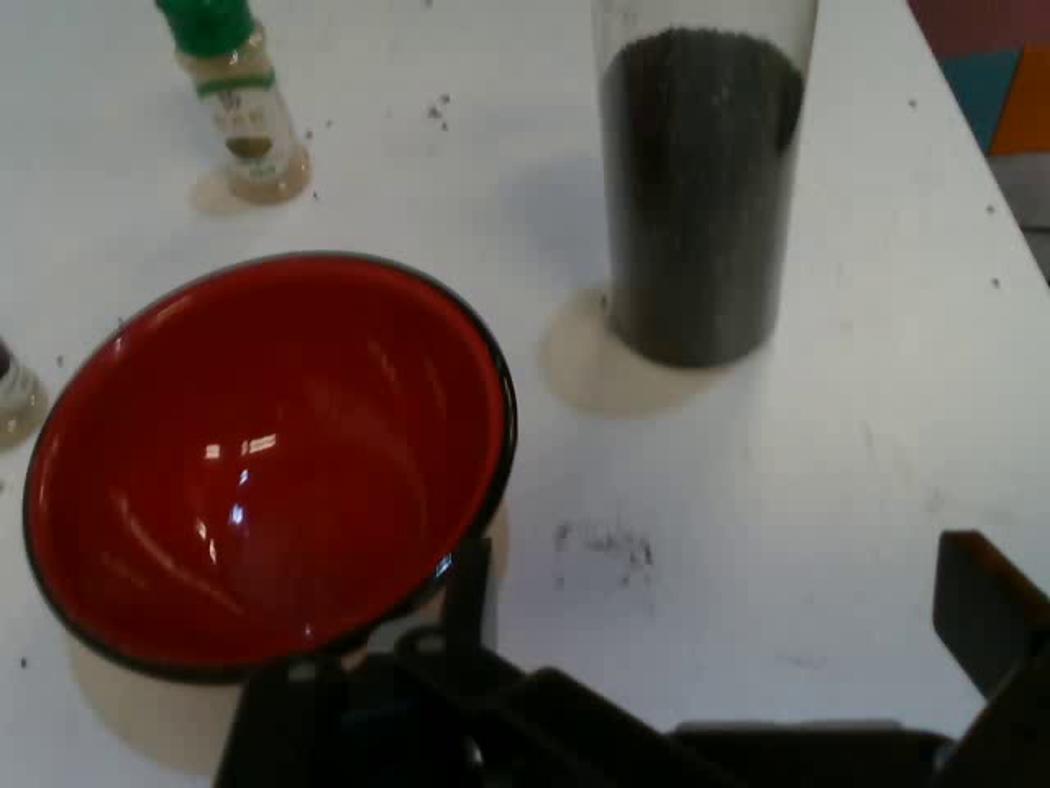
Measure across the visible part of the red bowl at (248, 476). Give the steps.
Physical size ≈ 15.4 cm
Edges: (23, 533), (514, 394)
Size in pixels = √((514 − 23)² + (533 − 394)²) = 510 px
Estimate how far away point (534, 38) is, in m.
0.51
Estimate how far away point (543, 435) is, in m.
0.37
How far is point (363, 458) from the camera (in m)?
0.37
